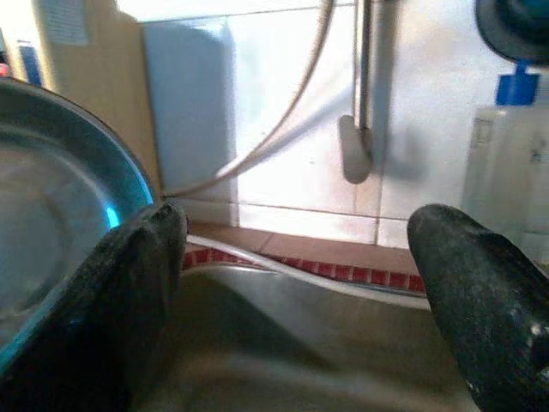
Question: Check whether the distance from the camera to the spot at pixel (190, 101) is below 300 millimeters.
Answer: No

Question: Measure how far the spot at pixel (190, 101) and the spot at pixel (132, 162) are from each other. Use millimeters. Roughly is fine.
Answer: My estimate is 316 millimeters.

Question: What depth does the camera see the spot at pixel (461, 49) at in millimeters? Roughly is fine.
Answer: Approximately 348 millimeters.

Question: So how far away from us is the spot at pixel (452, 305) in this picture in millimeters? Roughly is fine.
Answer: The camera is 77 millimeters from the spot at pixel (452, 305).

